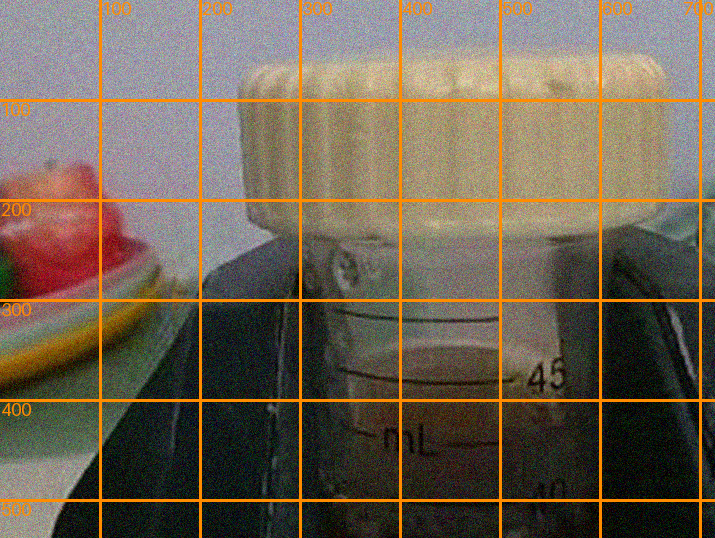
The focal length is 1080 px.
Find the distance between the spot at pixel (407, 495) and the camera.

It's 8.7 cm away.

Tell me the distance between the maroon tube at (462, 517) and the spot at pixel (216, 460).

I'd say 2.7 cm.

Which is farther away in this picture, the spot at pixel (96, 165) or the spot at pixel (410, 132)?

The spot at pixel (96, 165) is further away.

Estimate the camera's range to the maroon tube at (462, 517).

8.7 cm.

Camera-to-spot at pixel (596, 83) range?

The camera is 7.8 cm from the spot at pixel (596, 83).

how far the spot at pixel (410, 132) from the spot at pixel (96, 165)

They're about 57.4 cm apart.

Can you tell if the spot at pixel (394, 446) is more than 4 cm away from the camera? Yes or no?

Yes.

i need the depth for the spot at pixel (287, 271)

The spot at pixel (287, 271) sits about 8.9 cm away.

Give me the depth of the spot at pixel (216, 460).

Close to 6.7 cm.

